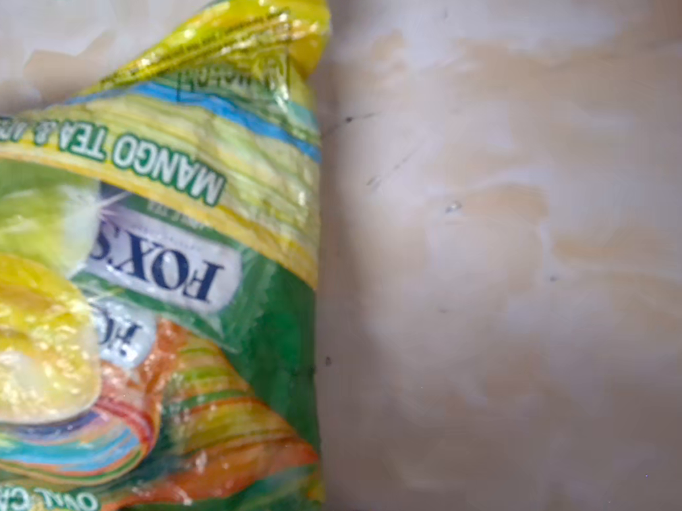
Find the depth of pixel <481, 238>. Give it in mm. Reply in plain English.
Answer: In camera coordinates, pixel <481, 238> has a depth of 92 millimetres.
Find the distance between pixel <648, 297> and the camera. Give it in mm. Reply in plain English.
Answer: The distance from the camera to pixel <648, 297> is 88 millimetres.
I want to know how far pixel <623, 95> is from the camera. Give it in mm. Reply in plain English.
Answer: Along the camera's viewing axis, pixel <623, 95> is 88 millimetres out.
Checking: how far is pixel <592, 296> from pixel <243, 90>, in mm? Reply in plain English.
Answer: The distance from pixel <592, 296> to pixel <243, 90> is 70 millimetres.
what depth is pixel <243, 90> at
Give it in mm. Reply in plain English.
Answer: Measured from the camera, pixel <243, 90> is 79 millimetres away.
